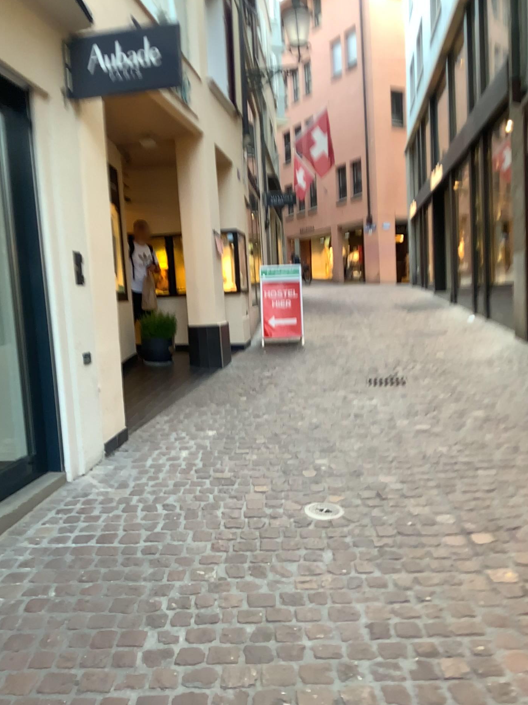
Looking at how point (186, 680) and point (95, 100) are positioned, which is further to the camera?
point (95, 100)

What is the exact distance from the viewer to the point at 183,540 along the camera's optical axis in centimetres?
282

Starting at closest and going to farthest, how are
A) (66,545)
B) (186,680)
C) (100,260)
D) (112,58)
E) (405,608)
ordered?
1. (186,680)
2. (405,608)
3. (66,545)
4. (112,58)
5. (100,260)

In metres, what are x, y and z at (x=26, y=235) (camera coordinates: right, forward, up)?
(-1.40, 3.55, 0.69)

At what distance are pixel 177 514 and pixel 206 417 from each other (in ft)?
5.90

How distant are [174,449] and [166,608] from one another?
1.95 metres

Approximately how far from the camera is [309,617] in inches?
86.7

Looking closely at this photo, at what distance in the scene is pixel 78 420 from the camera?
3725 mm

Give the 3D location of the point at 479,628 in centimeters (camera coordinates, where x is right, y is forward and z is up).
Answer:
(75, 213, -96)

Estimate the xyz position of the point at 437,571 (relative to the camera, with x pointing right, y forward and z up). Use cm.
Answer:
(71, 251, -90)

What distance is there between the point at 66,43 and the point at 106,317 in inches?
67.4

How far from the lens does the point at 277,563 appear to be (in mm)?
2591

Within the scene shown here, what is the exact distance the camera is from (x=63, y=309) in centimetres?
364

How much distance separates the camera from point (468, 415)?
4619 mm

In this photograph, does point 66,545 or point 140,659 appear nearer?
point 140,659

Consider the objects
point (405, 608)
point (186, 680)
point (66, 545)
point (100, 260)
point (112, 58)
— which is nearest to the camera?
point (186, 680)

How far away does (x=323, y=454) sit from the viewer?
13.0 feet

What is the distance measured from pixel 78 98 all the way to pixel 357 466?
9.43 ft

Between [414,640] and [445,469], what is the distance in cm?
169

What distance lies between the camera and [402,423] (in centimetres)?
455

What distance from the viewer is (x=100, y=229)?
4.05m

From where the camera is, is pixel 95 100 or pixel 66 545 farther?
pixel 95 100

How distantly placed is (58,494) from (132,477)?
443mm
